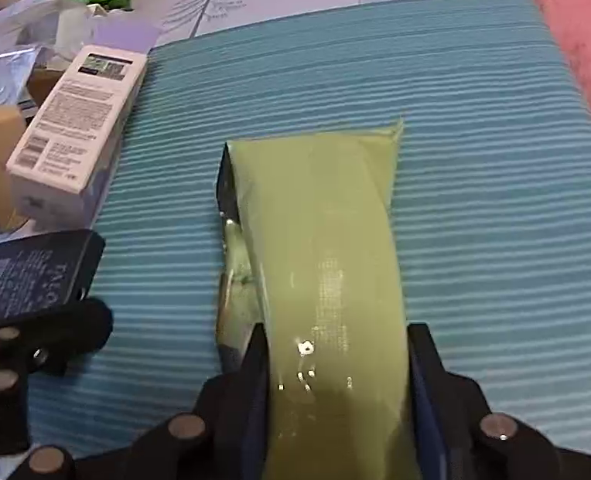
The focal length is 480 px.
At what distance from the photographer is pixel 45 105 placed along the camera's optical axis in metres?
0.177

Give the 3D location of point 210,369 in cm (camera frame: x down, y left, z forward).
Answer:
(4.0, 2.7, 14.2)

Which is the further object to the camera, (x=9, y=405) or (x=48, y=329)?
(x=48, y=329)

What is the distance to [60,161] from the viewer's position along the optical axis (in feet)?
0.547

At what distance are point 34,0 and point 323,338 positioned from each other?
547mm

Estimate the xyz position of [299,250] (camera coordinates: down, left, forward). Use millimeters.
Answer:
(3, -1, 121)

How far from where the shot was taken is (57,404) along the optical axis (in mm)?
150

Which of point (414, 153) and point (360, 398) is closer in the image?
point (360, 398)

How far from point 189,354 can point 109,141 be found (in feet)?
0.316

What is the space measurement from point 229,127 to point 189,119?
0.99 inches

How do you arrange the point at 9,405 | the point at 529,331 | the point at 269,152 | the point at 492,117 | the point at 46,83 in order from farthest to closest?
1. the point at 46,83
2. the point at 492,117
3. the point at 269,152
4. the point at 529,331
5. the point at 9,405

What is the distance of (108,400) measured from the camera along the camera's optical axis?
14.6 centimetres

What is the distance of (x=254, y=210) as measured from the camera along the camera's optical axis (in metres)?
0.131

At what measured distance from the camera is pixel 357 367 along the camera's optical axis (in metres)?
0.104

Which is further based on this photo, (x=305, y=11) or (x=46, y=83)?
(x=305, y=11)

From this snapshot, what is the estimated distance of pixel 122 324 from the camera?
0.529 feet

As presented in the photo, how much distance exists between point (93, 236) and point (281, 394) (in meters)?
0.113

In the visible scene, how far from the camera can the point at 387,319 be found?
110mm

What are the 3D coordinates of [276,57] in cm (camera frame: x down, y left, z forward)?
(-8.9, 1.0, 22.1)

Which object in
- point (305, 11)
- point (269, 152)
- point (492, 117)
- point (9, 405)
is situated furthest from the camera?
point (305, 11)

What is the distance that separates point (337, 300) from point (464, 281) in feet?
0.147

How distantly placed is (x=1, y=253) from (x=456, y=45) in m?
0.226

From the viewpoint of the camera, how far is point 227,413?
0.088 metres
